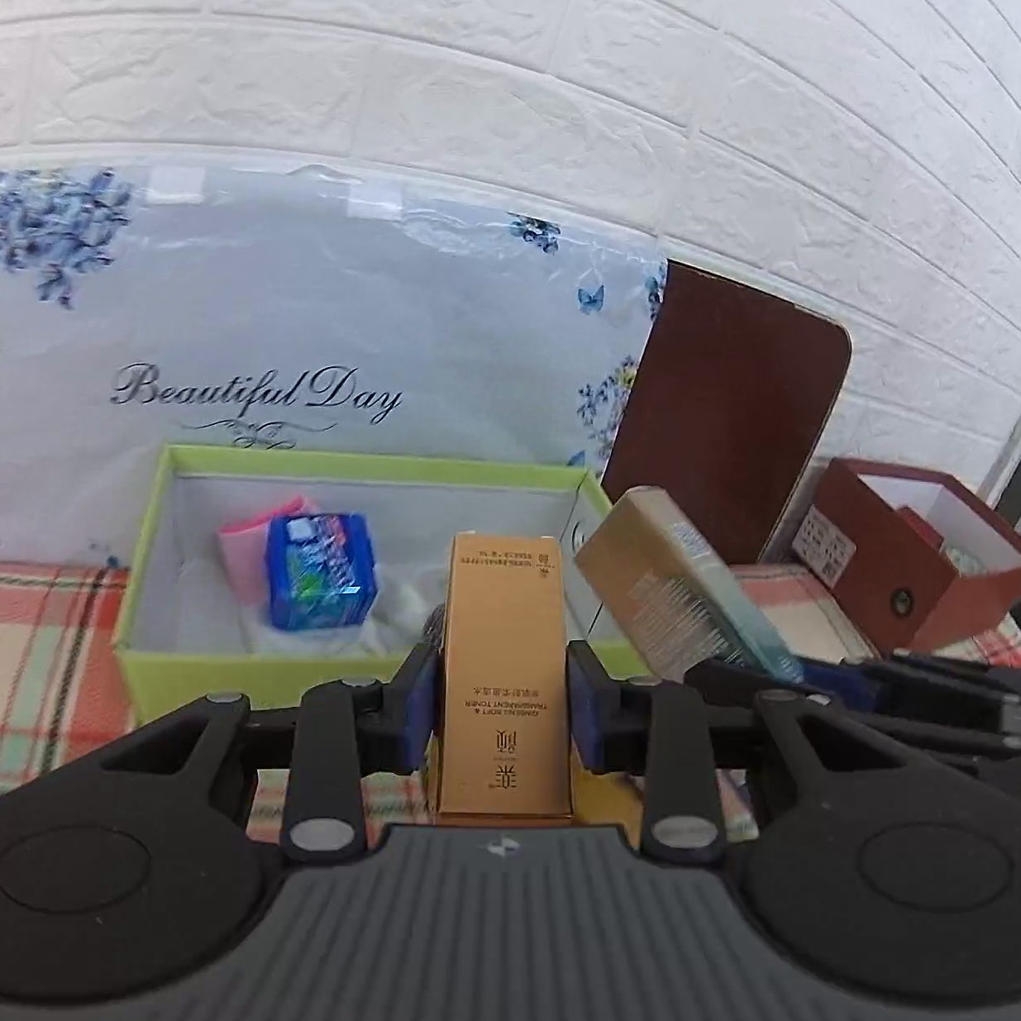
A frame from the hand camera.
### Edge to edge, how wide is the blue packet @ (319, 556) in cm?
6.0 cm.

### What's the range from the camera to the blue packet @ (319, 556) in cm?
33.0 cm.

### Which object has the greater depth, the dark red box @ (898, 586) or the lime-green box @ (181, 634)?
The dark red box.

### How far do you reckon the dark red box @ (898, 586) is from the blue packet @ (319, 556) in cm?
47.0 cm.

